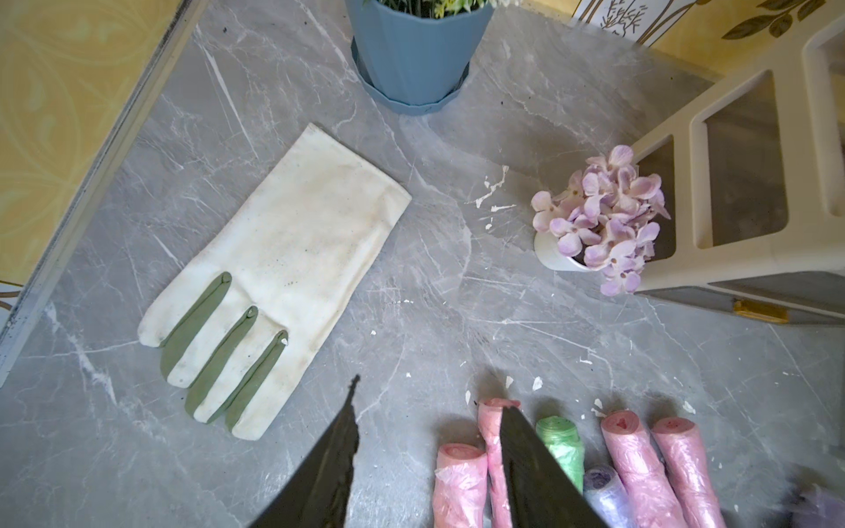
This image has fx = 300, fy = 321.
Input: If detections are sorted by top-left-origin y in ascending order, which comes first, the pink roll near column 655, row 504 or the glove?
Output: the glove
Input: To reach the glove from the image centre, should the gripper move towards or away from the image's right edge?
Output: away from
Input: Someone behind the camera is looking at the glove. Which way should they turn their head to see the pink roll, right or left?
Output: right
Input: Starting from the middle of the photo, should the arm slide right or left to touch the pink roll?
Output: right
